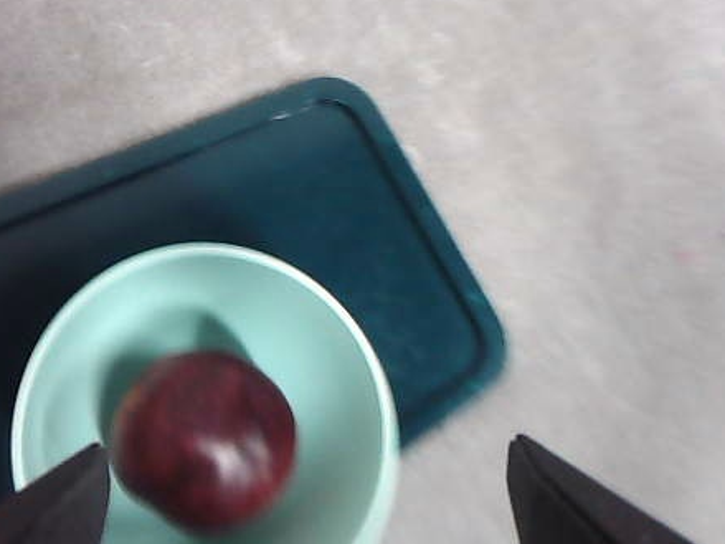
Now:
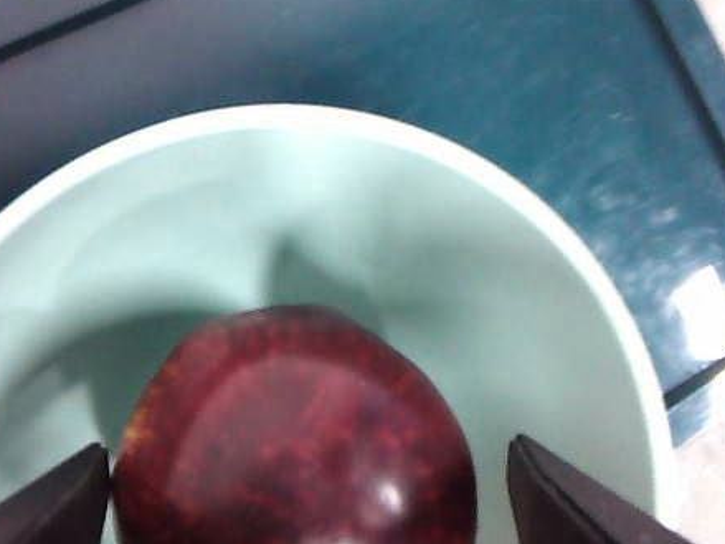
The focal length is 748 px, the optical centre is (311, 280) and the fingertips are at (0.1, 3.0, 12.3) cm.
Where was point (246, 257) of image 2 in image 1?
[181, 322]
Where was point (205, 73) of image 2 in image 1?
[159, 222]
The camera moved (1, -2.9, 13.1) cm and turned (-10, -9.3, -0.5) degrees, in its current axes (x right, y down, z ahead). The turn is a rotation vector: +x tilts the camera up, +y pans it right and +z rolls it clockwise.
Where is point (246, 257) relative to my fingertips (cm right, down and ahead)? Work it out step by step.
In image 1: (181, 322)
Lens distortion: small
With the camera's turn undone = (181, 322) rotated by (10, 9.3, 0.5) degrees = (304, 190)
Shift in y = 190 − 257 = -67 px
Pixels from centre = 190 − 280 = -90 px
Depth = (focal length × move down − pixels from centre × move ahead) ÷ shift = (748 × (-2.9) − (-90) × 13.1) ÷ (-67) = (-2169.2 − (-1179)) ÷ (-67) = -990.2 ÷ (-67) = 14.8 cm
Right of the camera = (x − centre x) × depth ÷ focal length = (246 − 311) × 14.8 ÷ 748 = -1.3 cm
Down from the camera = (y − centre y) × depth ÷ focal length = (257 − 280) × 14.8 ÷ 748 = -0.5 cm
Offset = (right, down, depth) − fingertips = (-1.3, -0.5, 14.8) − (0.1, 3.0, 12.3) = (-1.4, -3.5, 2.5) cm
Between the fingers? no
